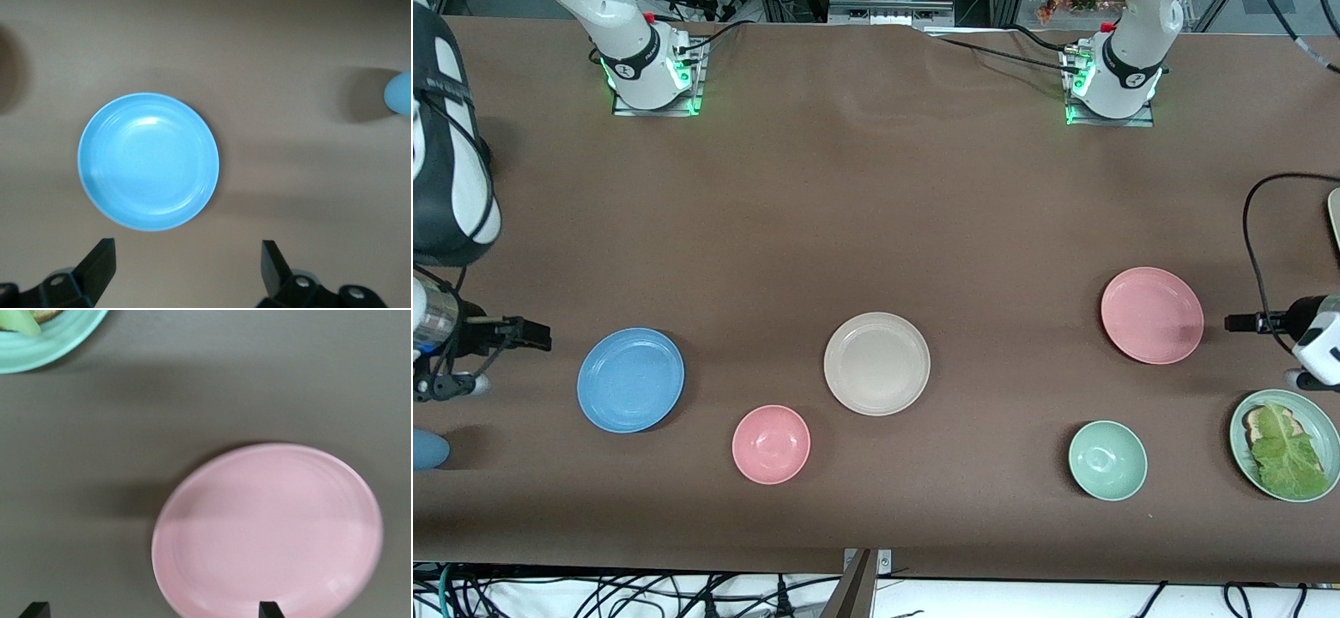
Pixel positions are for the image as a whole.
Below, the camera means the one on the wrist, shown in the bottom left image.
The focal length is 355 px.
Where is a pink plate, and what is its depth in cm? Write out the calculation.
Location: (267, 537)
Edge pixels: (151, 559), (382, 522)
Span in pixels = √((382 − 151)² + (559 − 522)²) = 234 px
Real span ≈ 20.1 cm
Distance from the camera = focal length × real span ÷ span in pixels = 355 × 20.1 ÷ 234 = 30.5 cm
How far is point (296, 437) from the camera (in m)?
0.29
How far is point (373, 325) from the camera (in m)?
0.26
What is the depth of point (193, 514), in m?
0.31
